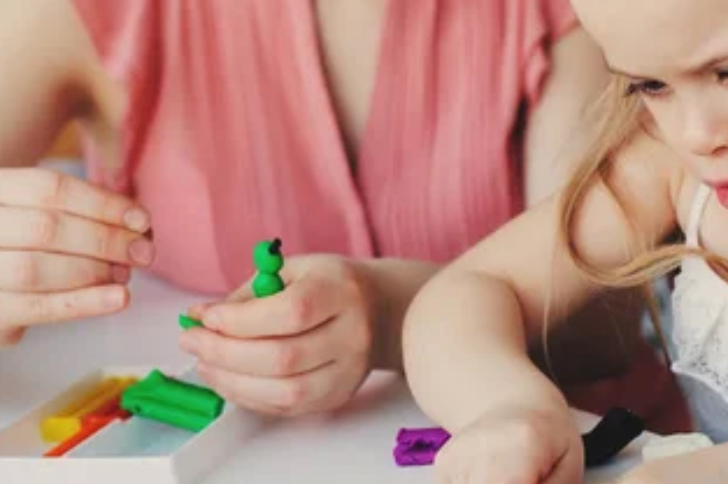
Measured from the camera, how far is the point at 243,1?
131cm

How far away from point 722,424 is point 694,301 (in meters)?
0.09

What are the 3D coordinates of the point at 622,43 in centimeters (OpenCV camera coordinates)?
(14, -11, 93)

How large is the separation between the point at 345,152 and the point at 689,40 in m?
0.44

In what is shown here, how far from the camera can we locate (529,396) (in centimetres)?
92

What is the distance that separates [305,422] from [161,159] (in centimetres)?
38

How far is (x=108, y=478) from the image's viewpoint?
2.97 feet

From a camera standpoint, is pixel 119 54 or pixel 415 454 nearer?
pixel 415 454

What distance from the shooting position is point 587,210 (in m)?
1.10

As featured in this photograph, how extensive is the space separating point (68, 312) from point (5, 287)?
5cm

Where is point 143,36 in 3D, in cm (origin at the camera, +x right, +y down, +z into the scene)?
(-17, -16, 128)

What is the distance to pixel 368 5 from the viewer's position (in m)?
1.32

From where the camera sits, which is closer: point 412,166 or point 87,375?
point 87,375

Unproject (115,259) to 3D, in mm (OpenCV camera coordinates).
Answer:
(-149, 10, 1014)

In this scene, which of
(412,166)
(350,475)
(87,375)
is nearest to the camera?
(350,475)

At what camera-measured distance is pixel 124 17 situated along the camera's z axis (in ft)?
4.21

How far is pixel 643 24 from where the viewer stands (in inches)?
36.0

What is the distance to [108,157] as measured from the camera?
1378 mm

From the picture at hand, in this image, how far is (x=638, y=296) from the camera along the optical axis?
48.1 inches

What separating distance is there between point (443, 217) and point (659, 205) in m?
0.22

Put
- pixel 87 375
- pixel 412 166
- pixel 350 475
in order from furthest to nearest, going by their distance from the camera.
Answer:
pixel 412 166
pixel 87 375
pixel 350 475

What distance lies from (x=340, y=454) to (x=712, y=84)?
0.97ft

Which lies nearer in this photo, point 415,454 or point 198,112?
point 415,454
